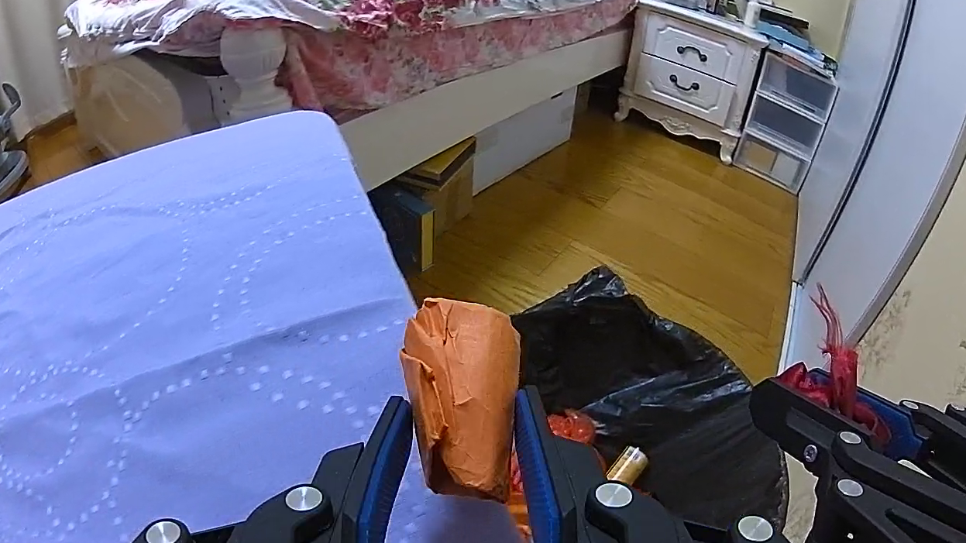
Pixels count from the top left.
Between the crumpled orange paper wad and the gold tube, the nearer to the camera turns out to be the crumpled orange paper wad.
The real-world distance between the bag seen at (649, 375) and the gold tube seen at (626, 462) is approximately 8.2 centimetres.
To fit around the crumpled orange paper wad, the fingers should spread 2.6 centimetres.
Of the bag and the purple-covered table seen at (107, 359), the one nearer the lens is the purple-covered table.
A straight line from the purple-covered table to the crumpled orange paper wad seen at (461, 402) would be 17.3 centimetres long.
